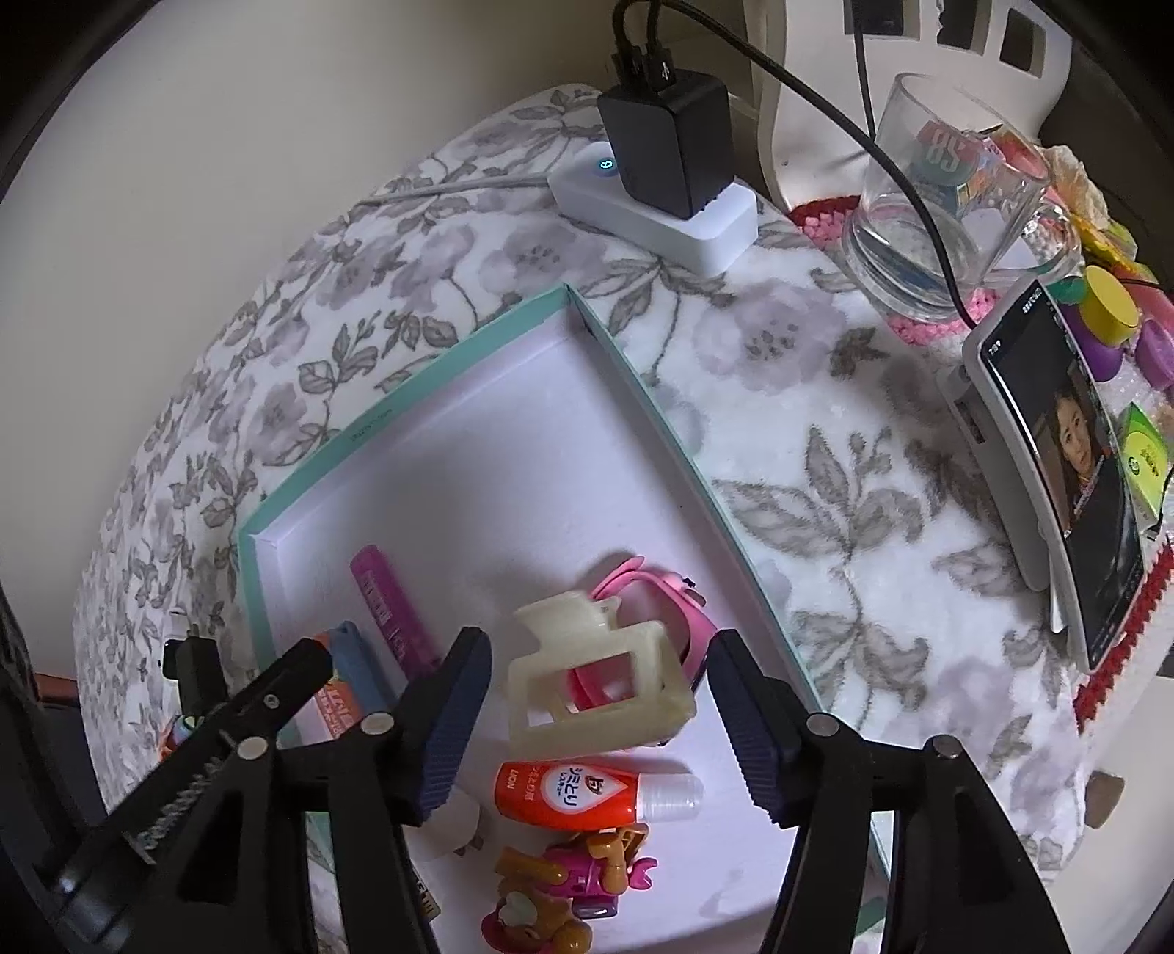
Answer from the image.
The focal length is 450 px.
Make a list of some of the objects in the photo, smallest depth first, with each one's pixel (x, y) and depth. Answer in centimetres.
1. pink wristwatch: [586, 691]; 15.0 cm
2. purple marker tube: [414, 651]; 17.4 cm
3. shallow white box: [520, 467]; 19.3 cm
4. white power strip: [588, 188]; 19.3 cm

